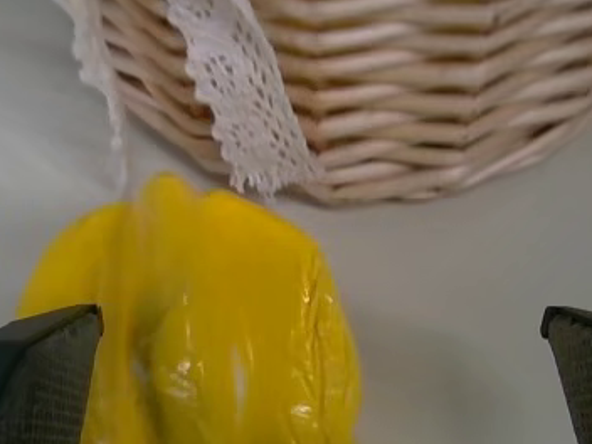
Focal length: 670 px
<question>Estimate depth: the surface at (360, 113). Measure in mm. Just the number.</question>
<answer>159</answer>
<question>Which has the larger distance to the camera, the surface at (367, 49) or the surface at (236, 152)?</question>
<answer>surface at (236, 152)</answer>
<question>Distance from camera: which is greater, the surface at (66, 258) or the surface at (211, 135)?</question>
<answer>surface at (211, 135)</answer>
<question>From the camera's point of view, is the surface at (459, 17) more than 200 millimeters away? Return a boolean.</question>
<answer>False</answer>
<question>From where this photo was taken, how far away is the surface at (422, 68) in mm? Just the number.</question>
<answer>148</answer>
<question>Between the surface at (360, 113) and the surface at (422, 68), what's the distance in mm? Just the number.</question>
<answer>18</answer>
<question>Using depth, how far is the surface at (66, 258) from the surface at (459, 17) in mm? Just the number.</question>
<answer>93</answer>
